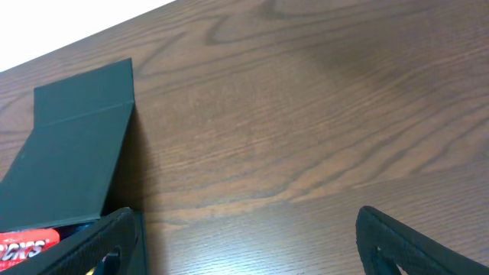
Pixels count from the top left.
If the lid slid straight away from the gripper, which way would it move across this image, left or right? left
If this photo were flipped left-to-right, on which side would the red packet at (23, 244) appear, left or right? right
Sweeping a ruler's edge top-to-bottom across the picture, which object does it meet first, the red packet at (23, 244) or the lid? the lid
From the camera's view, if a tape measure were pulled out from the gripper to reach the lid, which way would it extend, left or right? left
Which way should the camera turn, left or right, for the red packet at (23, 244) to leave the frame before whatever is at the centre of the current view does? right
